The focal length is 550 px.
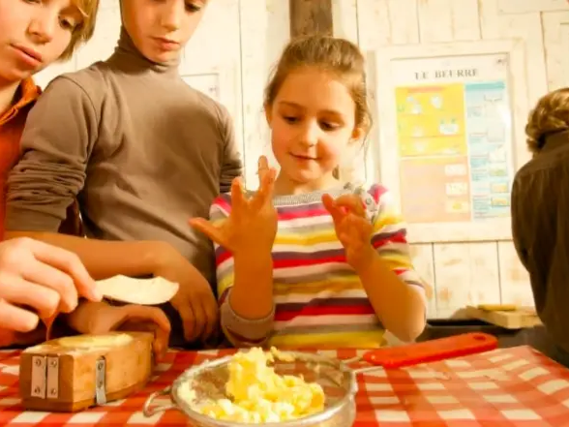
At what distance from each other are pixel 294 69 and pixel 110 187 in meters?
0.41

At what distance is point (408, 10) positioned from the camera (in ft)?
6.75

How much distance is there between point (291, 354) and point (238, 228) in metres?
0.22

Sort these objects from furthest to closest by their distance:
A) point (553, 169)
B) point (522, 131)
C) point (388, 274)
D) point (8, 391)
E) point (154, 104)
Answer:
1. point (522, 131)
2. point (553, 169)
3. point (154, 104)
4. point (388, 274)
5. point (8, 391)

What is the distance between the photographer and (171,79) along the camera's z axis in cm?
111

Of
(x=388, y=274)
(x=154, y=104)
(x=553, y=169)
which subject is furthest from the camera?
(x=553, y=169)

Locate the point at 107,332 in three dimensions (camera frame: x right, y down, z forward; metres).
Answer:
(-0.23, 0.15, 0.70)

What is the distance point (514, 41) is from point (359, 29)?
22.4 inches

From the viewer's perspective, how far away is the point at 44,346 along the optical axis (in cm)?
61

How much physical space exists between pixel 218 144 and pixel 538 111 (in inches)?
40.9

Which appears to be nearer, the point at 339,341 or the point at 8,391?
the point at 8,391

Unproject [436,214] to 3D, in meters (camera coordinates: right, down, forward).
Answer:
(0.57, 0.00, 2.06)

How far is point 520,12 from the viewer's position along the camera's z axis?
204 cm

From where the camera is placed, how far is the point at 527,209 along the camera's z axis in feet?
5.07

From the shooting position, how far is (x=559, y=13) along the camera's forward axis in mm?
2031

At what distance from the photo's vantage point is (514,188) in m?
1.64

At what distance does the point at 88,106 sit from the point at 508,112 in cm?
162

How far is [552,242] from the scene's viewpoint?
1.50 metres

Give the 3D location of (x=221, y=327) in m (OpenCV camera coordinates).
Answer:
(-0.11, 0.20, 0.97)

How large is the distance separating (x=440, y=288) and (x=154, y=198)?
1.38 metres

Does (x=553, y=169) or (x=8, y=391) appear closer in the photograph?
(x=8, y=391)

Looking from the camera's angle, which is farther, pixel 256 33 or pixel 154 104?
pixel 256 33

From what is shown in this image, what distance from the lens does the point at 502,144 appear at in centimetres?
205
